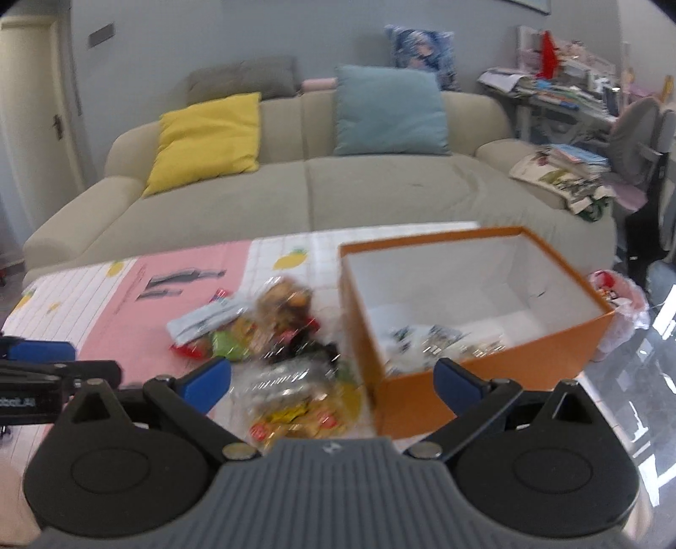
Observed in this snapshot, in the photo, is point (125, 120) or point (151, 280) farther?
point (125, 120)

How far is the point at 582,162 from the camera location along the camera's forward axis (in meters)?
0.729

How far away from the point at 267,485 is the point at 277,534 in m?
0.011

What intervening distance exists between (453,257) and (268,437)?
1.104 ft

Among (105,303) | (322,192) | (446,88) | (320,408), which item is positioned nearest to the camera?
(320,408)

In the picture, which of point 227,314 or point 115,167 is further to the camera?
point 115,167

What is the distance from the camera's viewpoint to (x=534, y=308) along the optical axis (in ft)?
1.362

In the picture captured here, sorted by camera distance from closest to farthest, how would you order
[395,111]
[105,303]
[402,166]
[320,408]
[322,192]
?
[320,408], [105,303], [322,192], [402,166], [395,111]

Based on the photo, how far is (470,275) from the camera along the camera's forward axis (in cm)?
45.7

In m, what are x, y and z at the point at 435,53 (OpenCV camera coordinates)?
(0.456, -1.050, 1.093)

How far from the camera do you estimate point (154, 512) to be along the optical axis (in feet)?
0.116

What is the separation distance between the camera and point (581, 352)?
28.3cm

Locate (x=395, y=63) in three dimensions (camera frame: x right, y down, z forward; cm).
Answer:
(27.4, -100.2, 115.3)

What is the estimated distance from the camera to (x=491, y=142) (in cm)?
121.7

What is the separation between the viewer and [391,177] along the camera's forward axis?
880 mm

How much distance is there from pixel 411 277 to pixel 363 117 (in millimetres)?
887

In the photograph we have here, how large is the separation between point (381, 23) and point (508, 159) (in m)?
0.850

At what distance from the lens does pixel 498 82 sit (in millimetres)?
1111

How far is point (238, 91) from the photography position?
43.91 inches

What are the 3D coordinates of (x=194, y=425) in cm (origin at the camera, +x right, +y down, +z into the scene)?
(-3.2, 3.2, 6.3)

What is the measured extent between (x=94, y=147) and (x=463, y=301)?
1.881 m

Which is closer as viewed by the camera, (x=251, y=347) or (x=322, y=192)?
(x=251, y=347)

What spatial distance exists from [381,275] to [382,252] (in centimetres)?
3.8
